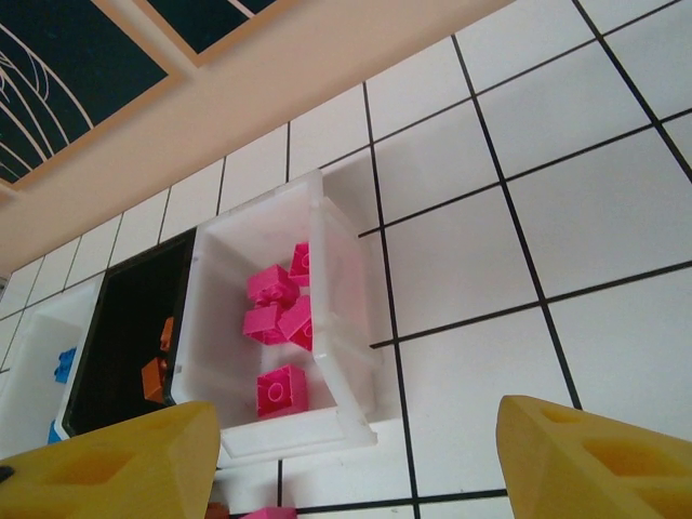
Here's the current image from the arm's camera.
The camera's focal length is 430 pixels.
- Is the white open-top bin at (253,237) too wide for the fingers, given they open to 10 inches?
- no
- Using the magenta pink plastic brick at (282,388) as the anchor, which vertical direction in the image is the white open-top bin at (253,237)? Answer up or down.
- up
